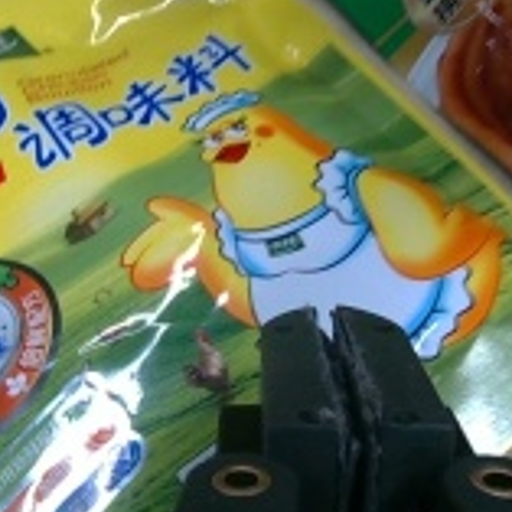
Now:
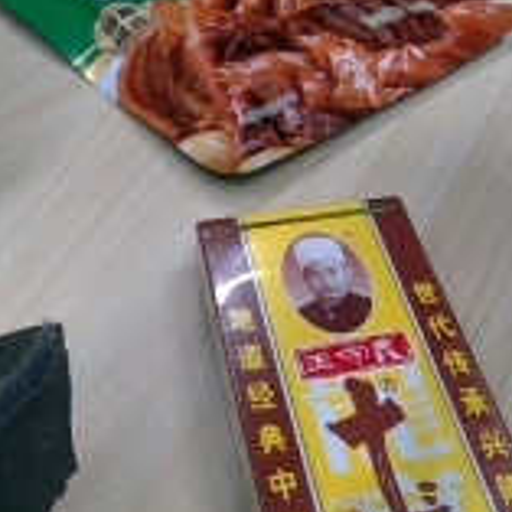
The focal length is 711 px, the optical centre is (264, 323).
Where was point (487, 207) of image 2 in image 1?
out of view
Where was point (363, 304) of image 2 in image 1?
out of view
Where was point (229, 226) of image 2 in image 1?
out of view
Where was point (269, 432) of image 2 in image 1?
out of view
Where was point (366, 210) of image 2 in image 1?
out of view
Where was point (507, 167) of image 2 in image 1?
out of view
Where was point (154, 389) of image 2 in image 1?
out of view
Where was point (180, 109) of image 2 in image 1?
out of view
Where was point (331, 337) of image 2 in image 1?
out of view
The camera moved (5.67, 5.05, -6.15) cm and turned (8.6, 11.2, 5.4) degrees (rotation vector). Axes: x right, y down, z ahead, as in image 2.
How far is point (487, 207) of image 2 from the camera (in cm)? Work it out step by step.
In image 1: out of view, so can't triangulate
Depth ~ 23.3 cm
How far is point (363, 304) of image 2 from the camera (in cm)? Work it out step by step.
In image 1: out of view, so can't triangulate
Depth ~ 17.7 cm
